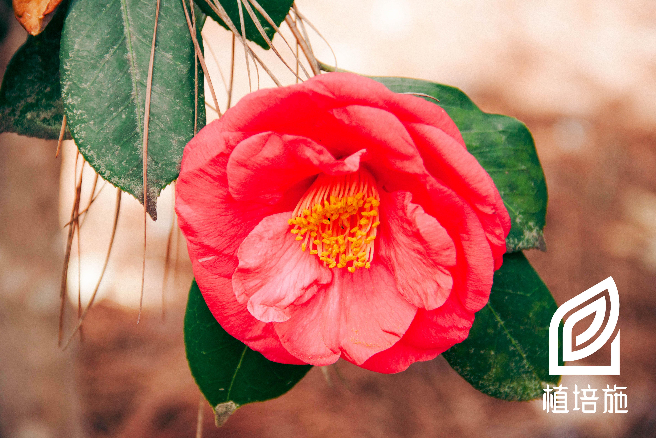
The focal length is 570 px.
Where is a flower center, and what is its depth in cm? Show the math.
Pixel: (338, 220)
Edge pixels: (333, 267), (345, 175)
Size in the image = sqrt((345 - 333)**2 + (267 - 175)**2) = 93 px
Actual size ~ 2.7 cm
Distance = focal length * actual size / size in the image = 570 * 2.7 / 93 = 16.5 cm
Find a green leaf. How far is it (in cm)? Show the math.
Pixel: (495, 157)
Edge pixels: (419, 79), (545, 249)
Size in the image = sqrt((545 - 419)**2 + (249 - 79)**2) = 212 px
Actual size ~ 7.0 cm
Distance = focal length * actual size / size in the image = 570 * 7.0 / 212 = 18.8 cm
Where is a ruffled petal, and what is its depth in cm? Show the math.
Pixel: (347, 318)
Edge pixels: (283, 344), (401, 297)
Size in the image = sqrt((401 - 283)**2 + (344 - 297)**2) = 127 px
Actual size ~ 3.5 cm
Distance = focal length * actual size / size in the image = 570 * 3.5 / 127 = 15.7 cm
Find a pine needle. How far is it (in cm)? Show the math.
Pixel: (69, 251)
Edge pixels: (57, 345), (78, 151)
Size in the image = sqrt((78 - 57)**2 + (345 - 151)**2) = 195 px
Actual size ~ 6.2 cm
Distance = focal length * actual size / size in the image = 570 * 6.2 / 195 = 18.1 cm
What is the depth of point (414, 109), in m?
0.133
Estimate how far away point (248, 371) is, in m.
0.180
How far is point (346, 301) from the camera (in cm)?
16.0
